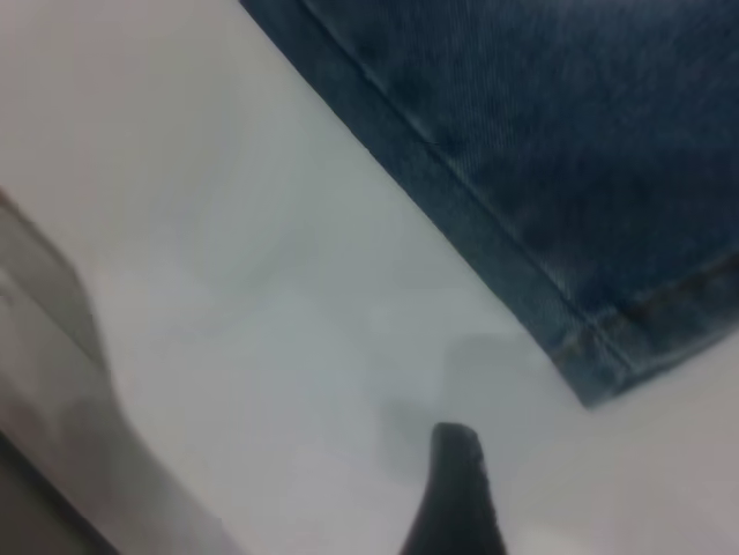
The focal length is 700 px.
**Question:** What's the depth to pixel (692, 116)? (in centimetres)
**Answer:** 20

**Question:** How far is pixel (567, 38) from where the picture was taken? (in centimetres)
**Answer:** 20

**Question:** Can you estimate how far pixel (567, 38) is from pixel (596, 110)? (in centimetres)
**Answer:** 2

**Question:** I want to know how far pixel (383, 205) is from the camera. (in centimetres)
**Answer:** 22

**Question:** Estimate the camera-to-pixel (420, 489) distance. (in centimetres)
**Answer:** 22

